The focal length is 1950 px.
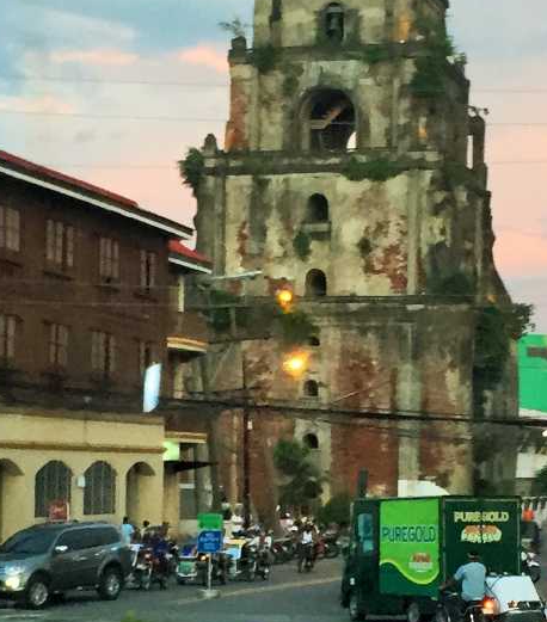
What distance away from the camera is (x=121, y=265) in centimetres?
6111

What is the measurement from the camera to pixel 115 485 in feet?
198

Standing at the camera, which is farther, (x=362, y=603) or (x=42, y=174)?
(x=42, y=174)

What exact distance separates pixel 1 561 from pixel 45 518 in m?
14.6

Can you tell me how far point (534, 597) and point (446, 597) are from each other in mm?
1631

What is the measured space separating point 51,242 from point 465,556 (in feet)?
75.8

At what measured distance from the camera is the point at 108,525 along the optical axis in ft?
145

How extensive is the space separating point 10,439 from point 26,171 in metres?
7.33

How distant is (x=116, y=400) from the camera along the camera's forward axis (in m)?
60.5

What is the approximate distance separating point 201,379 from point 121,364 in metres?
15.3

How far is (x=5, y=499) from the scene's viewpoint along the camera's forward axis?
2127 inches

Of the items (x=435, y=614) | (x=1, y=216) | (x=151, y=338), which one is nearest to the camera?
(x=435, y=614)

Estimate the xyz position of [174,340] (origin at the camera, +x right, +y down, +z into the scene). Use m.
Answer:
(-3.36, 1.02, 66.53)

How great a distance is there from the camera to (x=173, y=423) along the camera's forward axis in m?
66.8

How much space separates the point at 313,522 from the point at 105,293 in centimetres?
1552

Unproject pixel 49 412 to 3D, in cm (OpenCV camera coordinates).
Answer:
(-637, 289, 5554)

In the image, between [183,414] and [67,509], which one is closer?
[67,509]

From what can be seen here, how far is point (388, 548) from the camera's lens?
37.1 m

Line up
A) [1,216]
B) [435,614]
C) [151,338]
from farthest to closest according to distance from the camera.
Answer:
[151,338]
[1,216]
[435,614]

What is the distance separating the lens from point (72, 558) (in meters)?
41.6

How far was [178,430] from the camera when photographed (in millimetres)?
67185

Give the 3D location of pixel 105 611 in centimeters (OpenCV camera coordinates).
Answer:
(-323, 579, 3754)

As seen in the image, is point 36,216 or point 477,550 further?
point 36,216
